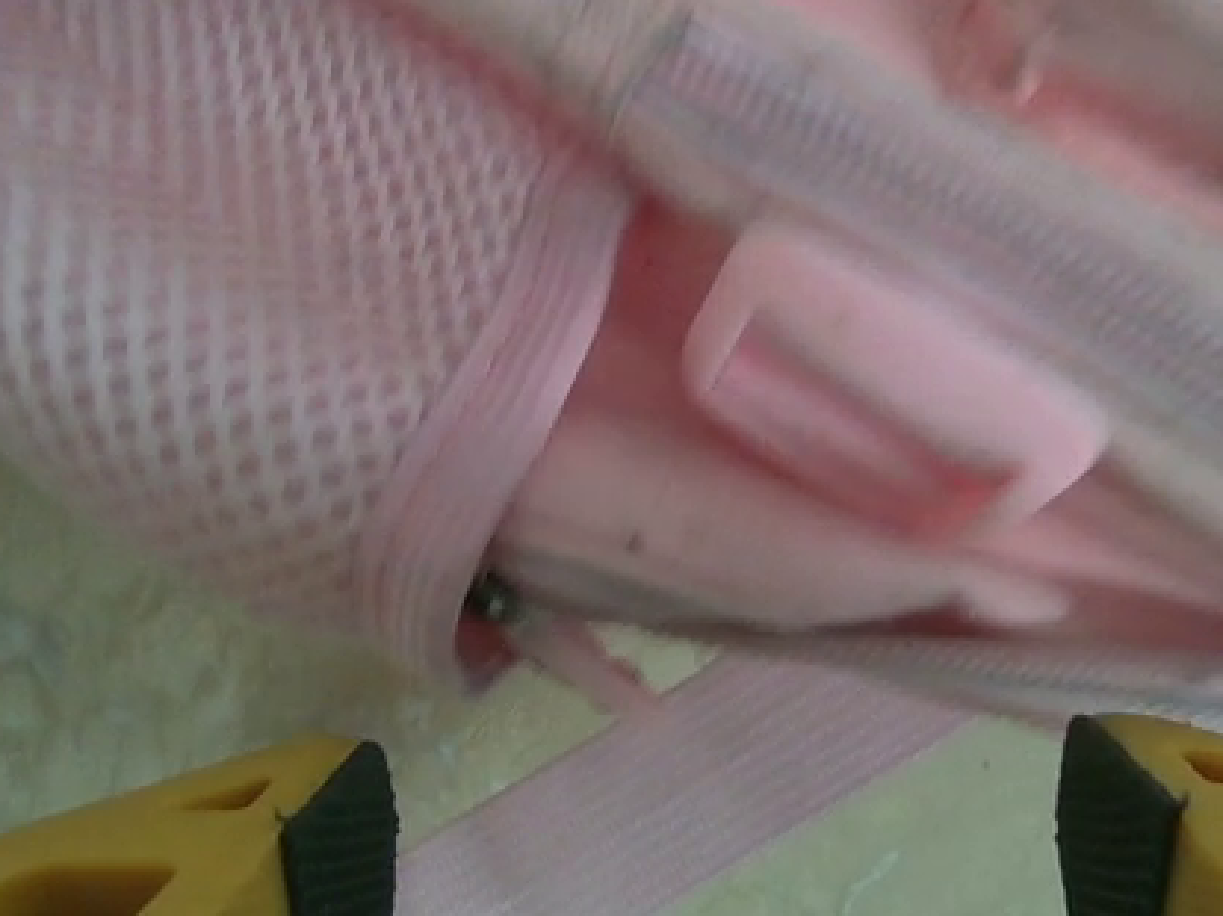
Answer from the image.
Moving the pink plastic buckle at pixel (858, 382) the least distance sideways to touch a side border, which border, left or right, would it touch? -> right
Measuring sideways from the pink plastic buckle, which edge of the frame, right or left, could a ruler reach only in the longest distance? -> left
